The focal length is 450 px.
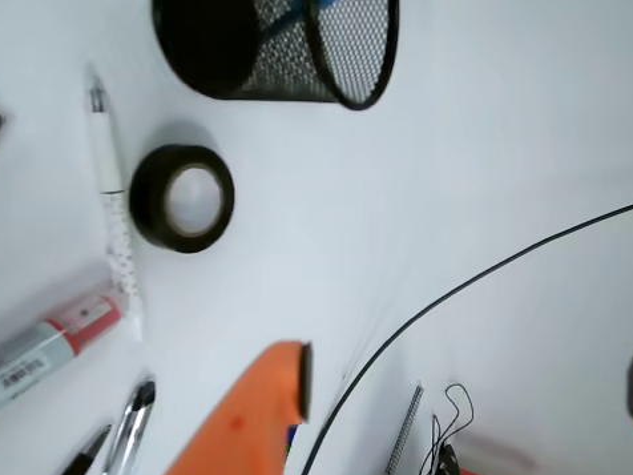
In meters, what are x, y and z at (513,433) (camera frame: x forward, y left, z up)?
(0.937, -0.423, -0.420)

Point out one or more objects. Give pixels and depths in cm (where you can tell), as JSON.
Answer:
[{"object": "white pen", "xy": [113, 200], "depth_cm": 23.7}, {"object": "red-capped glue stick", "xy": [19, 362], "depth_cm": 20.5}, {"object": "tan core", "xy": [181, 197], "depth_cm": 26.3}, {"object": "silver pen", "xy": [123, 439], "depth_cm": 27.0}, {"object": "thin black cable", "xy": [515, 257]}]

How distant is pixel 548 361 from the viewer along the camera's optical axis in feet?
2.554

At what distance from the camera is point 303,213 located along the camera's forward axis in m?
0.390

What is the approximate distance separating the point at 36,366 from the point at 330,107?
0.285 metres

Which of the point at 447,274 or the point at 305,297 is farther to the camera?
the point at 447,274

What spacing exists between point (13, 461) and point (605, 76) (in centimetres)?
61.6

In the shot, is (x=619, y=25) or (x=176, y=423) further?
(x=619, y=25)

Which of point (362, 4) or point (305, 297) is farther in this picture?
point (305, 297)

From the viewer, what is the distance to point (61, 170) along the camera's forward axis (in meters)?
0.223

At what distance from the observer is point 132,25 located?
0.238m

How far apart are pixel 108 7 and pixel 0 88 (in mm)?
64

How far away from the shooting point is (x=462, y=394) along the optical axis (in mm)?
932

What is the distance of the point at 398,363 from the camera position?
0.655 m

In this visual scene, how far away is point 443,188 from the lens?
666mm

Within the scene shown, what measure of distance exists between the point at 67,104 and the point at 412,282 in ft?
1.661

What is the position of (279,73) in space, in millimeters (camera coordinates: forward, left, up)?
(227, 18, 81)

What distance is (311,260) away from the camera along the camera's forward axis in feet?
1.357
